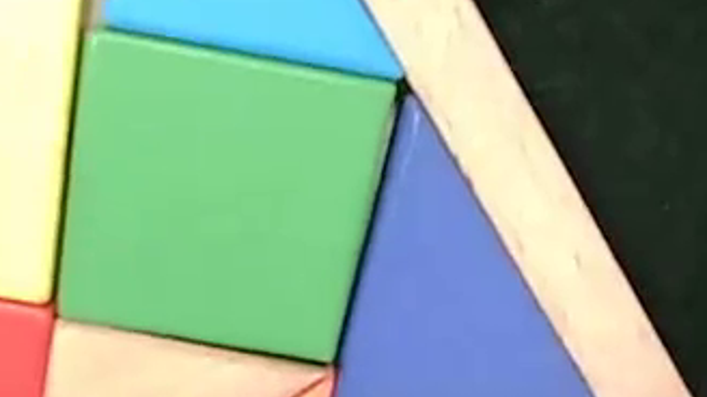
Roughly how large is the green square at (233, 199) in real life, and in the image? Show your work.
Actual size ≈ 3.6 cm
Endpoints: (69, 171), (366, 223)
Apparent size = √((366 - 69)² + (223 - 171)²) = 302 px
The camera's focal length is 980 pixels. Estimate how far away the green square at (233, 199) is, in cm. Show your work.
Depth = focal length × actual size / apparent size = 980 × 3.6 / 302 = 11.7 cm
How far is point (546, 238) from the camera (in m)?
0.120
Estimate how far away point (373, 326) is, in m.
0.123
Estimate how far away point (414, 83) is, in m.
0.113
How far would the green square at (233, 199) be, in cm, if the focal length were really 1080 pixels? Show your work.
Depth = focal length × actual size / apparent size = 1080 × 3.6 / 302 = 12.9 cm
